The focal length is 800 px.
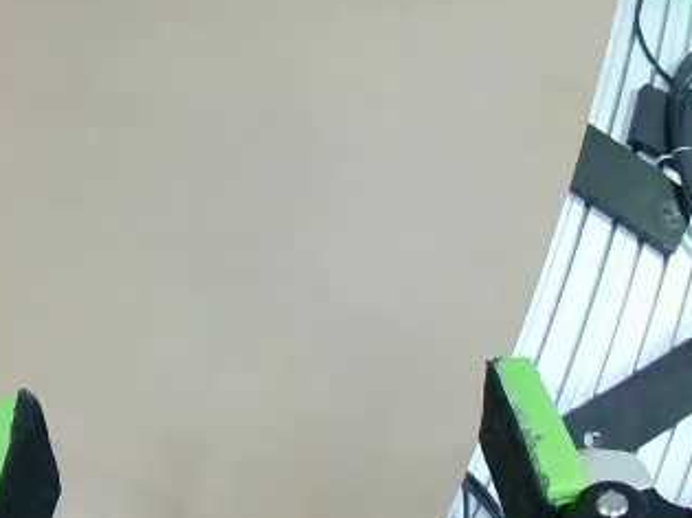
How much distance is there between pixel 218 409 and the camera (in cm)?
48.2

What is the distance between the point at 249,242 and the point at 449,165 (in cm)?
14.2

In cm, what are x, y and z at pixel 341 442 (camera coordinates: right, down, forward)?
(-0.1, 11.4, 48.8)

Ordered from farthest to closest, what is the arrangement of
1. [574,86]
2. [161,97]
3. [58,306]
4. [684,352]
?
[684,352]
[574,86]
[161,97]
[58,306]

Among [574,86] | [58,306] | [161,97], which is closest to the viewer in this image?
[58,306]

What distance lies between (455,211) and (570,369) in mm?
227

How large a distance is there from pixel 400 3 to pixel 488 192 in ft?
0.484

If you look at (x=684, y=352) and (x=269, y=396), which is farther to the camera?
(x=684, y=352)

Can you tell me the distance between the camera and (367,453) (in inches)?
19.24

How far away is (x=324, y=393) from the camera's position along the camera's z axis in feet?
1.613

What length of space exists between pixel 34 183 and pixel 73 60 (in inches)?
3.58

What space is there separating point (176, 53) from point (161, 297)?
166mm

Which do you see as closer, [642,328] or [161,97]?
[161,97]

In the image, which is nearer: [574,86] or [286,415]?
[286,415]

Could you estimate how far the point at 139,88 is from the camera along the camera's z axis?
1.675 ft

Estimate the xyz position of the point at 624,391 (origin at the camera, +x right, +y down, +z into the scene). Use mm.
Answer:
(241, 116, 652)

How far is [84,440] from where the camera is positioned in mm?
468

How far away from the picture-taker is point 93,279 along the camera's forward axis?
486 mm

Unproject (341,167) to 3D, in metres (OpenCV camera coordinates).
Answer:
(-0.002, -0.059, 0.518)

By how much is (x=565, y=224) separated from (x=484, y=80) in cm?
19.6

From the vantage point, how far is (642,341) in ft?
2.226

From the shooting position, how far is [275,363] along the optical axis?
0.491 m

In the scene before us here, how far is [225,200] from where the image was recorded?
0.505m
